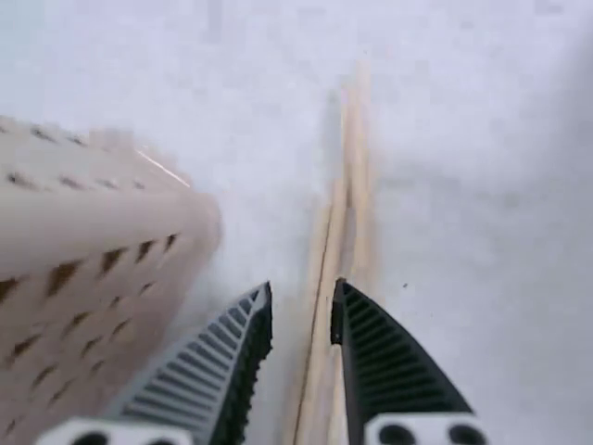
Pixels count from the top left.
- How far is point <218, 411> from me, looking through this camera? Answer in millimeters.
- About 83 mm
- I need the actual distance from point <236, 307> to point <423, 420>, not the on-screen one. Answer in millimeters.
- About 58 mm
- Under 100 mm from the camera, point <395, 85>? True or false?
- False
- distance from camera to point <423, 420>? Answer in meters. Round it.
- About 0.07 m
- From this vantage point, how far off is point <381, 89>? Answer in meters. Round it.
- About 0.16 m
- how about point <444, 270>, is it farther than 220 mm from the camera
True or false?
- False
